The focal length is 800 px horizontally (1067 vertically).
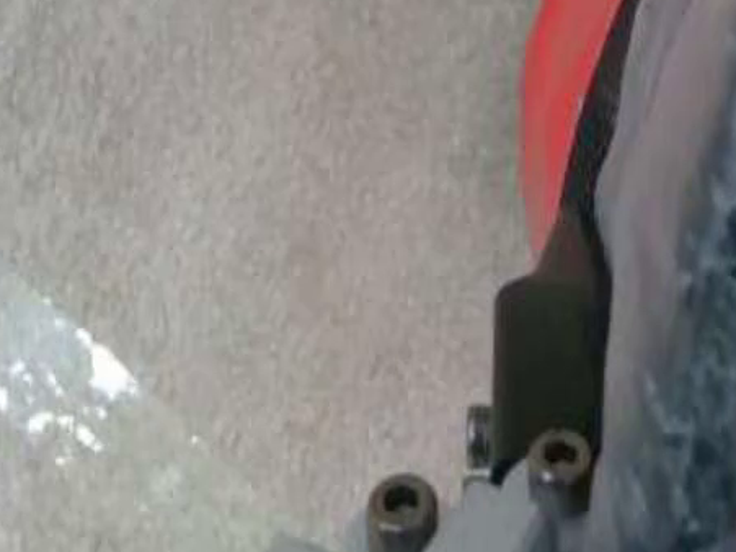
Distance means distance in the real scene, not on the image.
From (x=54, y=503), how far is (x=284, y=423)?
103 millimetres

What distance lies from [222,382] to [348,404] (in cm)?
5.5

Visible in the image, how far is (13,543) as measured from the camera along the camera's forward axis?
386 millimetres

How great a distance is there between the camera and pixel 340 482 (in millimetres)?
372

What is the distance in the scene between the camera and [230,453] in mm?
375

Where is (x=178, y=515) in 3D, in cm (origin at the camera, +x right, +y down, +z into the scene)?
(-8.2, 8.0, 38.0)

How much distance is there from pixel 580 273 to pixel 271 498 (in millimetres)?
277

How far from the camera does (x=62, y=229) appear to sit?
14.57 inches

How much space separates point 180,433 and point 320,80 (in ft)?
0.436

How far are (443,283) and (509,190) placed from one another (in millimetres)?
43

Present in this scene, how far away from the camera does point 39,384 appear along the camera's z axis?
1.240ft

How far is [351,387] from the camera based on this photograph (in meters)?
0.367

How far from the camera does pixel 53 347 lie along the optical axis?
0.376 meters

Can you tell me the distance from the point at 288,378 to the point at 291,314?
0.071 ft

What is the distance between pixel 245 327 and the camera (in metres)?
0.368

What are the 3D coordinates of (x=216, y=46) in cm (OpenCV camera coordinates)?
(-6.2, -7.3, 35.6)

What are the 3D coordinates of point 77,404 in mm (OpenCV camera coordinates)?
(-124, 42, 378)

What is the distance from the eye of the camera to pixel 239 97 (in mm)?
357
